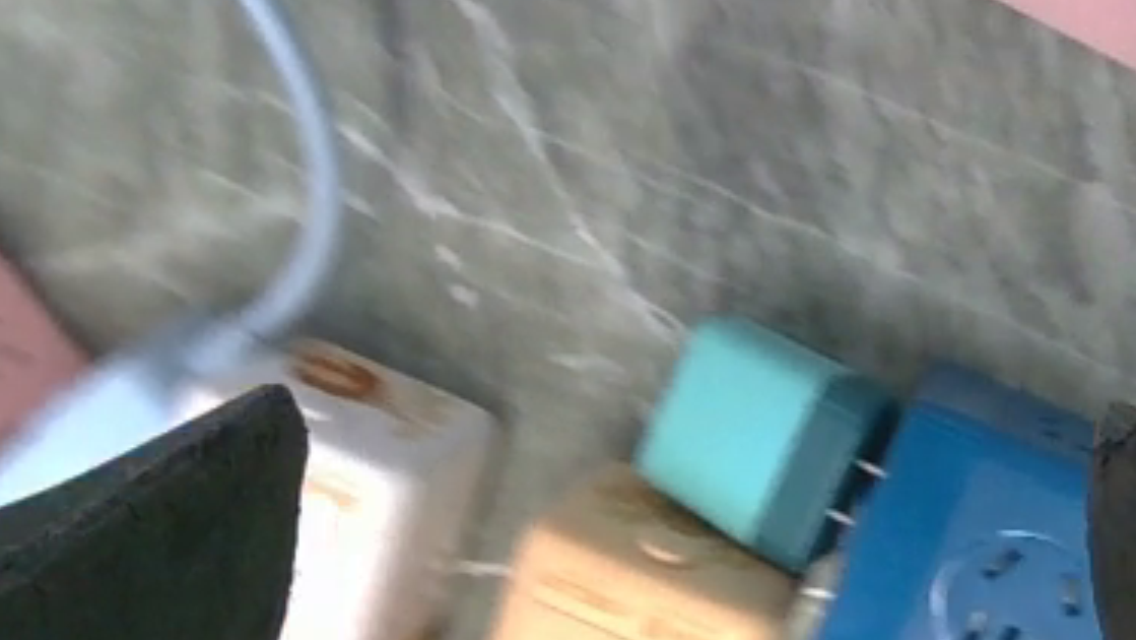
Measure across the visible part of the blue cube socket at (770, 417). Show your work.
Physical size: about 4.2 cm
Edges: (717, 524), (804, 350)
Apparent size = sqrt((804 - 717)^2 + (524 - 350)^2) = 195 px
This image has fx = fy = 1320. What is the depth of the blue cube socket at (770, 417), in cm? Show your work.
Depth = focal length * physical size / apparent size = 1320 * 4.2 / 195 = 28.4 cm
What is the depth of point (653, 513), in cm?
28.7
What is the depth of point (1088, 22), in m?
0.26
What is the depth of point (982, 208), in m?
0.30
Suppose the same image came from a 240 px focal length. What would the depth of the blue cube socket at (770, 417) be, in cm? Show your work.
Depth = focal length * physical size / apparent size = 240 * 4.2 / 195 = 5.2 cm
